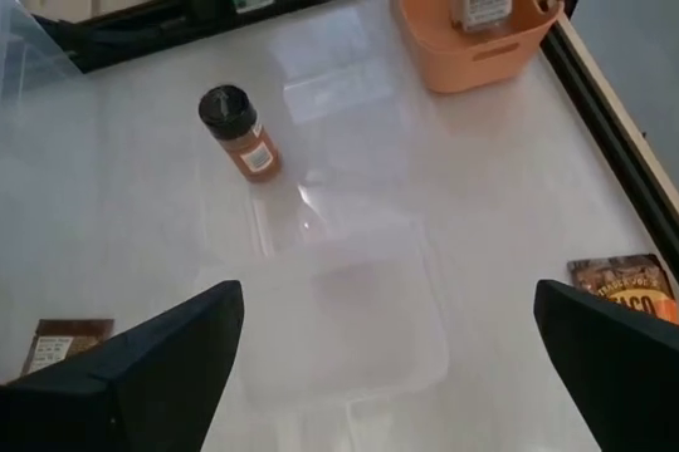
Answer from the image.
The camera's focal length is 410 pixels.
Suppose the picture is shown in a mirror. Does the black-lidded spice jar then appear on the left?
No
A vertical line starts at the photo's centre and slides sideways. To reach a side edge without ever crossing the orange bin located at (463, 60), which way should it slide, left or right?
Left
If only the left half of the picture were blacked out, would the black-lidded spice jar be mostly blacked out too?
Yes
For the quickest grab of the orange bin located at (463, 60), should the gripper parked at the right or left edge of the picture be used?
Right
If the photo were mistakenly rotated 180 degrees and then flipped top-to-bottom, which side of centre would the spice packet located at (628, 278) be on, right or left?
Left
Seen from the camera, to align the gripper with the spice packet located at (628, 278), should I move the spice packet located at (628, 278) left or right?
Left
